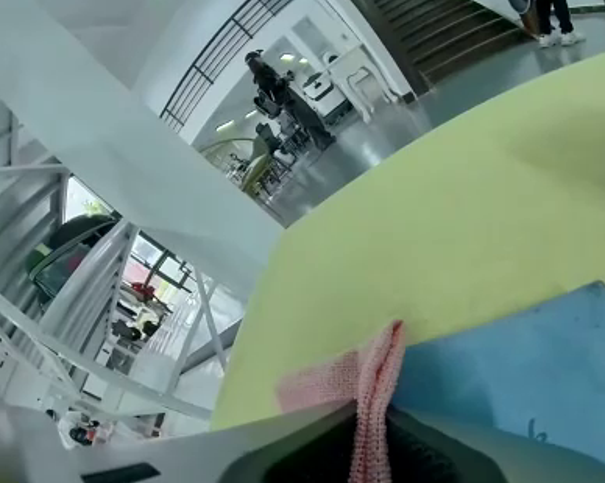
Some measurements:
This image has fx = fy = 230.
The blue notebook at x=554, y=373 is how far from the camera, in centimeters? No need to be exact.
4 cm
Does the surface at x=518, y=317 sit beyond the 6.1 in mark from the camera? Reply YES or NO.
NO
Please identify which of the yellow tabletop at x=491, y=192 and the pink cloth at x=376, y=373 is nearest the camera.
the pink cloth
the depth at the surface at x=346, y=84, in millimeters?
2427 mm
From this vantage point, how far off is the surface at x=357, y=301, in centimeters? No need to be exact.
17 cm
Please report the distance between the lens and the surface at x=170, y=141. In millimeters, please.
789 mm
